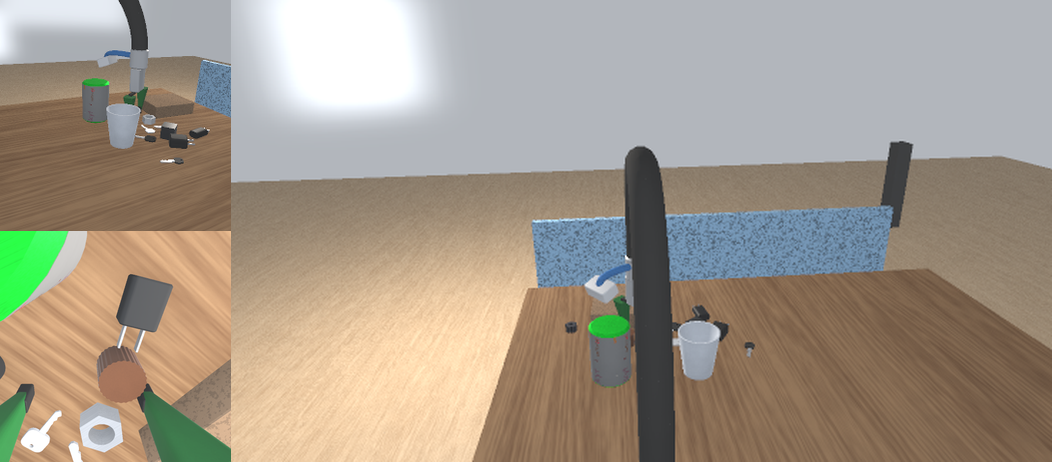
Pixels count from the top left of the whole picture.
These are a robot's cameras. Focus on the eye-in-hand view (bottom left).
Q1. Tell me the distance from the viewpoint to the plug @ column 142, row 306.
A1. Estimated at 0.131 metres.

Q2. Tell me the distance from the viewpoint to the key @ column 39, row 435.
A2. Estimated at 0.178 metres.

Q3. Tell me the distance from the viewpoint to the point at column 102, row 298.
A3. Estimated at 0.146 metres.

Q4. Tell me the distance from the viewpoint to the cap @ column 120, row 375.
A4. Estimated at 0.138 metres.

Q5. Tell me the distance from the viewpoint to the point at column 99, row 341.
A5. Estimated at 0.157 metres.

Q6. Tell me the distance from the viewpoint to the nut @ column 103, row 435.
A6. Estimated at 0.180 metres.

